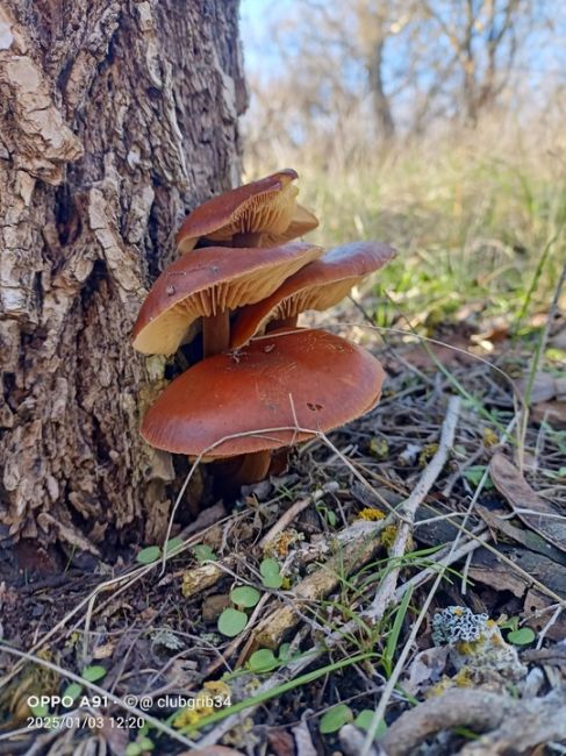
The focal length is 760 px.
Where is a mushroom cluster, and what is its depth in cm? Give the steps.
Position in the image: (256, 332)
Endpoints: (237, 483), (274, 173)
Apparent size = sqrt((274 - 237)^2 + (483 - 173)^2) = 312 px
Actual size ≈ 8.1 cm
Depth = focal length * actual size / apparent size = 760 * 8.1 / 312 = 19.7 cm
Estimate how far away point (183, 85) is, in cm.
21.7
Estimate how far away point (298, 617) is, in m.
0.17
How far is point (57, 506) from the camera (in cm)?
20.0
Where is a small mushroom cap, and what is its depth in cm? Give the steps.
Position in the image: (265, 396)
Endpoints: (142, 428), (379, 363)
Apparent size = sqrt((379 - 142)^2 + (428 - 363)^2) = 246 px
Actual size ≈ 6.2 cm
Depth = focal length * actual size / apparent size = 760 * 6.2 / 246 = 19.2 cm
